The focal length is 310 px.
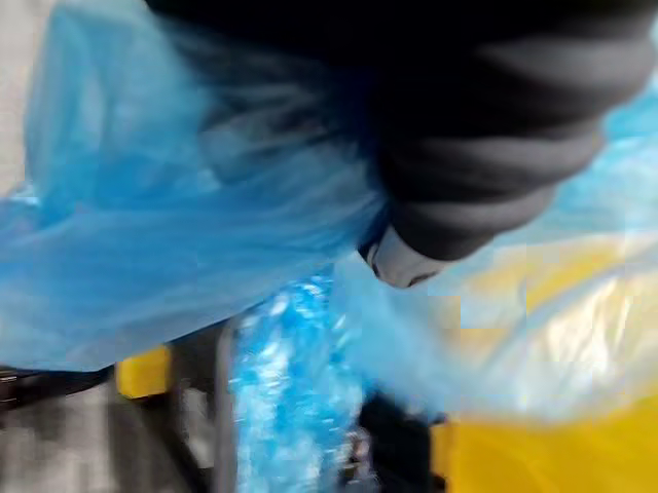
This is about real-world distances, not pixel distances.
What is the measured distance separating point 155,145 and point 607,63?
9.3 cm

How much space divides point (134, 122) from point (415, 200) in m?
0.08

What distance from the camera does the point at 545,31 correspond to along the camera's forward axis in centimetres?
3.9

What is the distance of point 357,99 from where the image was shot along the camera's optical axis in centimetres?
6.9

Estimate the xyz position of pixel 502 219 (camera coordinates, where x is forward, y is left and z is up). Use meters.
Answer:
(0.064, -0.034, 0.007)

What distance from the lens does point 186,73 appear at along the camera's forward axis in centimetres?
7.2

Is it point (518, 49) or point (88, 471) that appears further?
point (88, 471)

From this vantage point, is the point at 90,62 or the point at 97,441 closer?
the point at 90,62

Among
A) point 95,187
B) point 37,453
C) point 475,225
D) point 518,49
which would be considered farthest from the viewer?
point 37,453

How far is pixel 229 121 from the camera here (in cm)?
7.5

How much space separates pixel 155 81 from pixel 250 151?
0.089ft

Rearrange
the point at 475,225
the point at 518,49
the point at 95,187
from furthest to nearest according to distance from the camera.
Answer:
the point at 95,187 → the point at 475,225 → the point at 518,49

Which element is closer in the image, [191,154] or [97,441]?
[191,154]

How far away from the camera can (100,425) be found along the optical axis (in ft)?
1.54

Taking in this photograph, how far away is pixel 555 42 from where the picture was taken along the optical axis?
0.04 meters

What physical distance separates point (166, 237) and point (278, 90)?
5.1 centimetres

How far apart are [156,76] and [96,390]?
1.859 ft

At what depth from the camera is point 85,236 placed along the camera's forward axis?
8.9 centimetres

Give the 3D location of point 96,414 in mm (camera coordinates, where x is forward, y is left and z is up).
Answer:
(467, 369, -241)

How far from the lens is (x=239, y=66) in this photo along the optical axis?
70 mm

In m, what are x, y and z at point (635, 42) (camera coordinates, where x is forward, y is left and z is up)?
(0.038, -0.037, 0.026)

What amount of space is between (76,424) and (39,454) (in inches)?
2.06

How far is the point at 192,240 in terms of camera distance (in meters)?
0.09
